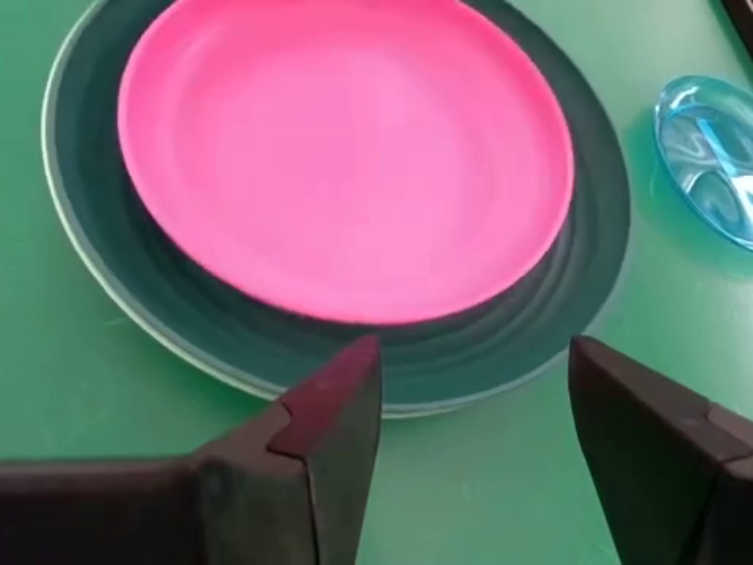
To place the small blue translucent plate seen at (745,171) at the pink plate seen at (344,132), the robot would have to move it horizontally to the left in the image.
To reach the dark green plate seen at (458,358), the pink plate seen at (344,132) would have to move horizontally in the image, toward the right.
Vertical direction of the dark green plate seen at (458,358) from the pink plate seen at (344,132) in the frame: down
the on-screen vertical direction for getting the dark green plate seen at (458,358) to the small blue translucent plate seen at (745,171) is up
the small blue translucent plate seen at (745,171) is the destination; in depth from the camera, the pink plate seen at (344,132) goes farther
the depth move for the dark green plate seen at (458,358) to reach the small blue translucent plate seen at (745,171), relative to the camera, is farther
